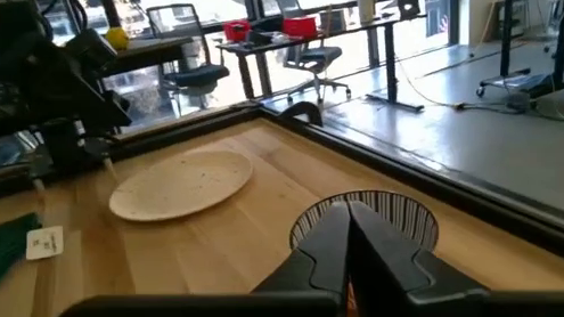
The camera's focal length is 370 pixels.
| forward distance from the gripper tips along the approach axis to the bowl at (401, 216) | 210 millimeters |
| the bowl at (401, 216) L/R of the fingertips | right |
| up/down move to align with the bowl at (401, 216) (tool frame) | 121 millimeters down |
